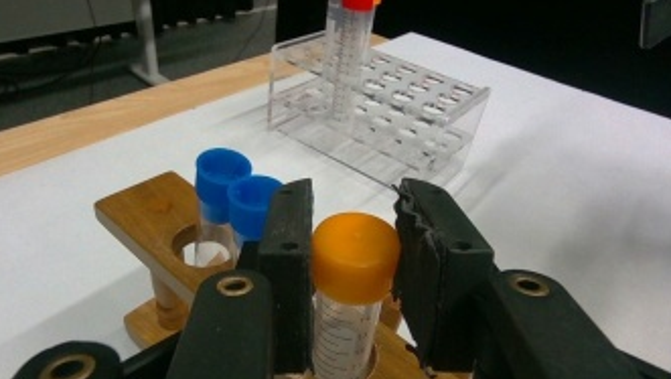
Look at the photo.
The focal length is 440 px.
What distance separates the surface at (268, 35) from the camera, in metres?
It's roughly 2.453 metres from the lens.

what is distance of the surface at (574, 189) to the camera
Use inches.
About 14.9 inches.

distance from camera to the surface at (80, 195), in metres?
Its depth is about 0.290 metres.

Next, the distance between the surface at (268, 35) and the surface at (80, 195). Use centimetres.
Estimated: 233.6 centimetres.

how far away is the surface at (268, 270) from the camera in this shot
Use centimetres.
The surface at (268, 270) sits about 7.0 centimetres away.

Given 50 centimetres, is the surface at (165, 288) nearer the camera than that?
Yes

